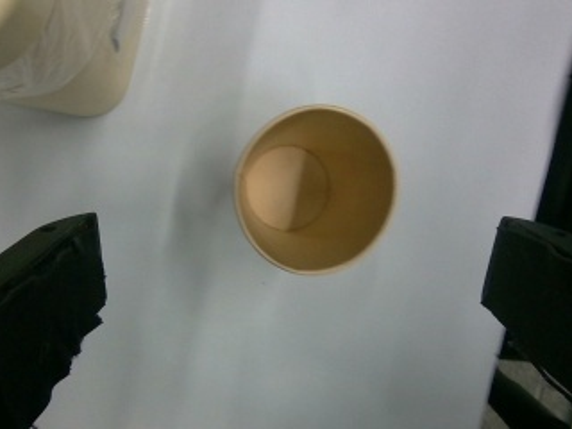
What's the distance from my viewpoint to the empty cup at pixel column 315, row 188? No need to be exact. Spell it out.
Twenty-five centimetres
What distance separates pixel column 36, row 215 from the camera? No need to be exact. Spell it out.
Twenty-two centimetres
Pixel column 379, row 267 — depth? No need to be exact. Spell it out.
Twenty-seven centimetres
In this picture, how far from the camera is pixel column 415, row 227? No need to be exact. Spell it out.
Twenty-seven centimetres
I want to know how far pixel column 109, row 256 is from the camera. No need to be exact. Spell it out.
Twenty-three centimetres
